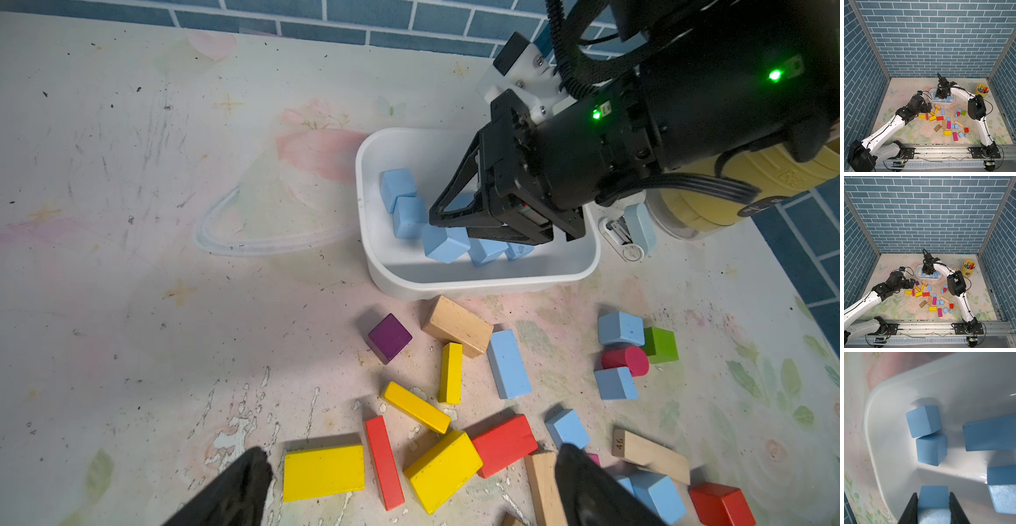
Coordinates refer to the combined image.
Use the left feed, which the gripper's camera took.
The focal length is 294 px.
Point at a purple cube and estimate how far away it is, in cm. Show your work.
Location: (388, 336)
Edge pixels: (376, 326), (400, 351)
Size in pixels = √((400 − 376)² + (351 − 326)²) = 35 px
Real size ≈ 3.0 cm
Distance = focal length × real size ÷ size in pixels = 294 × 3.0 ÷ 35 = 25.2 cm
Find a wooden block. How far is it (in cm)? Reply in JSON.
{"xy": [456, 326], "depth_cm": 27.7}
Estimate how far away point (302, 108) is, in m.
0.365
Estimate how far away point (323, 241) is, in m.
0.309
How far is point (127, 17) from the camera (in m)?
0.366
